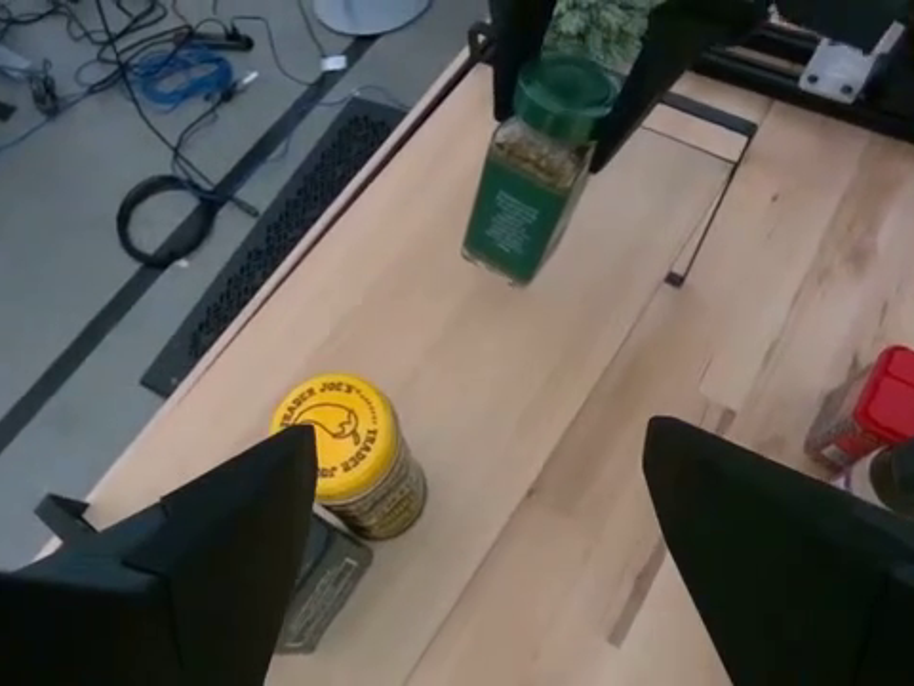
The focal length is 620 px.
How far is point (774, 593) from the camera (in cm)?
7.1
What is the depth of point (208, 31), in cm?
202.0
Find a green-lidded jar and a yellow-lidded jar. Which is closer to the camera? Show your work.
Green-lidded jar: at (537, 162), depth ≈ 26.1 cm
Yellow-lidded jar: at (372, 477), depth ≈ 22.8 cm
Comparison: 22.8 < 26.1
Closer: yellow-lidded jar
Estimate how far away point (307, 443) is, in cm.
10.2
